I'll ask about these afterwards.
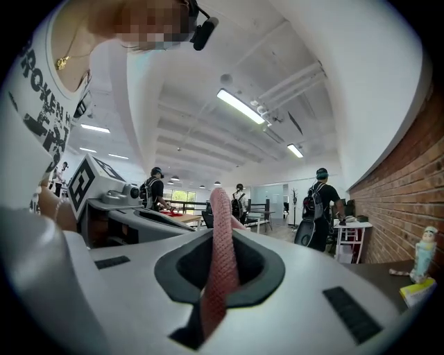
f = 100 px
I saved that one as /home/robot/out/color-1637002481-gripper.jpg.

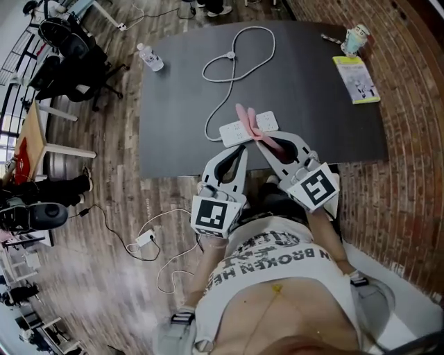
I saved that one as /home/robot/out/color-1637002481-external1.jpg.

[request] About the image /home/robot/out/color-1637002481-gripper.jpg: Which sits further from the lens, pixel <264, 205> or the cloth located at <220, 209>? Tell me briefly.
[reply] I think pixel <264, 205>.
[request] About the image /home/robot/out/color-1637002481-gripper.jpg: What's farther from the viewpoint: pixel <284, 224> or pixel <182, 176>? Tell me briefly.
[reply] Pixel <182, 176> is farther.
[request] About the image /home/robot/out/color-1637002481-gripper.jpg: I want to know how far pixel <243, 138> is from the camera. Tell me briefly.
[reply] Roughly 366 centimeters from the viewpoint.
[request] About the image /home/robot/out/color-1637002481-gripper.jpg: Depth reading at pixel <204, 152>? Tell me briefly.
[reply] It's roughly 473 centimeters from the lens.
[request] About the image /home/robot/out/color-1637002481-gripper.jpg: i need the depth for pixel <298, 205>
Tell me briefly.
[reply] 420 centimeters, roughly.
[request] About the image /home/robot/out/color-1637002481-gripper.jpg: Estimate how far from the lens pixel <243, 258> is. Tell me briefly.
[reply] 7 centimeters.
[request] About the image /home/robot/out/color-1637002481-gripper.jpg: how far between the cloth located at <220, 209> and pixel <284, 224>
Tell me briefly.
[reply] My estimate is 599 centimeters.
